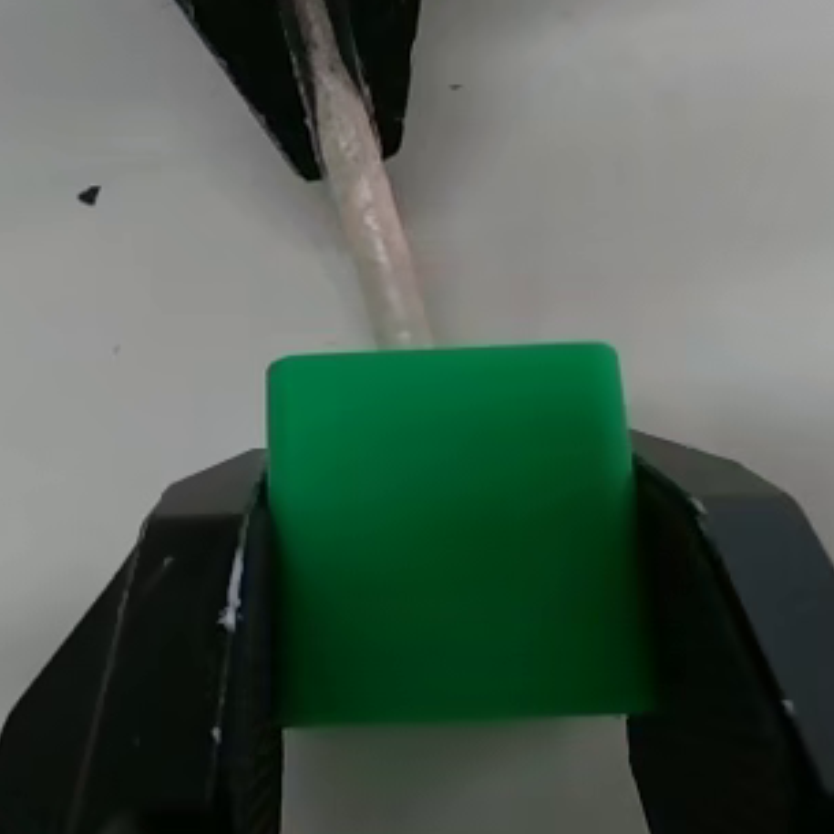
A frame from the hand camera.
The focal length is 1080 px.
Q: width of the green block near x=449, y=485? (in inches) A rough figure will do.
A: 1 in
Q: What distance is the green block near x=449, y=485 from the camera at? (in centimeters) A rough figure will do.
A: 8 cm
